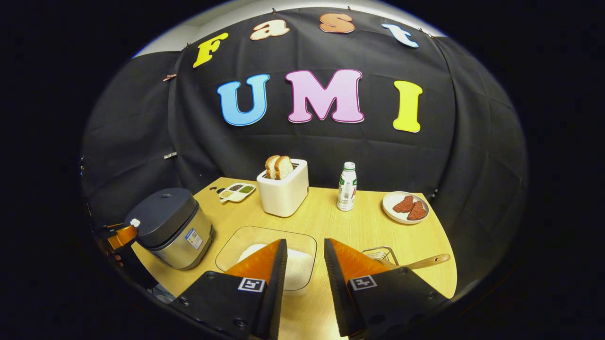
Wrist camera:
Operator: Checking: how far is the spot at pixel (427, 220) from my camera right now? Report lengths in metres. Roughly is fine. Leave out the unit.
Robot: 0.42
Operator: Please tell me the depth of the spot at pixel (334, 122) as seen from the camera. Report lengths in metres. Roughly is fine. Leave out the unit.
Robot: 0.72
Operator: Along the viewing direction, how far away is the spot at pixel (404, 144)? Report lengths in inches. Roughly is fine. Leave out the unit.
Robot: 27
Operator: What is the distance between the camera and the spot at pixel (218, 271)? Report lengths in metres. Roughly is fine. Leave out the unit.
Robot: 0.28
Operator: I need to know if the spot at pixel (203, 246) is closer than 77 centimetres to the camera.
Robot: Yes
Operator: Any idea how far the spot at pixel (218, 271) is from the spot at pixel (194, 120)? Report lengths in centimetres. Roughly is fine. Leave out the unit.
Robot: 89
